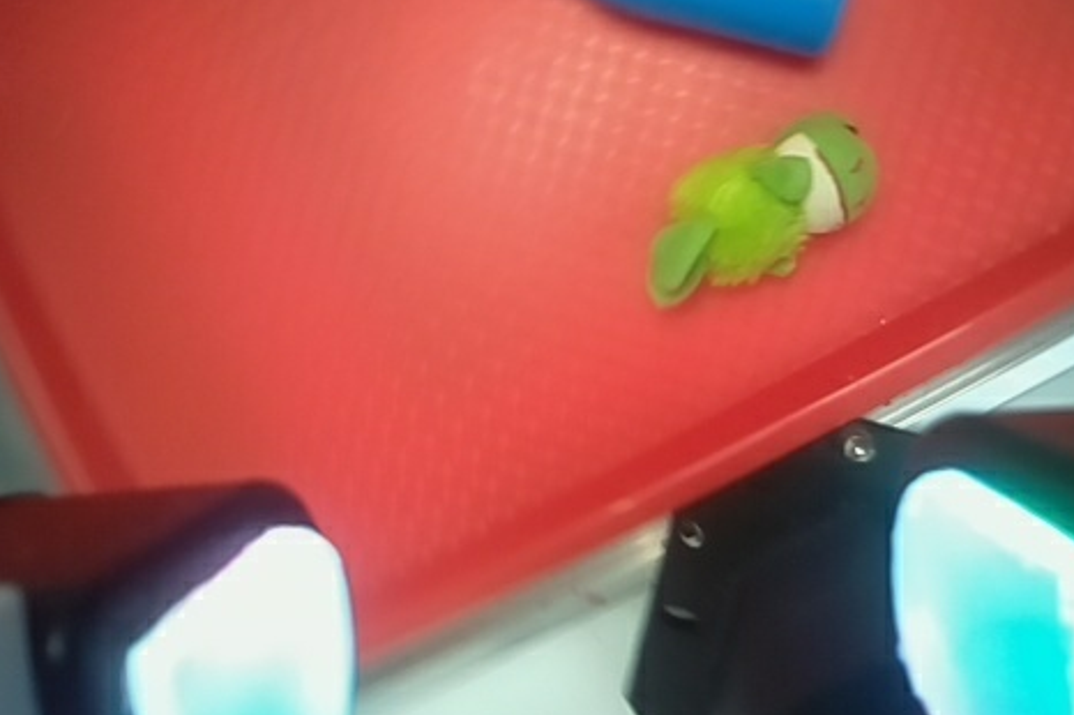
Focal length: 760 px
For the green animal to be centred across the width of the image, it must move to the left.
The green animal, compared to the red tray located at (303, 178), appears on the right side in the image.
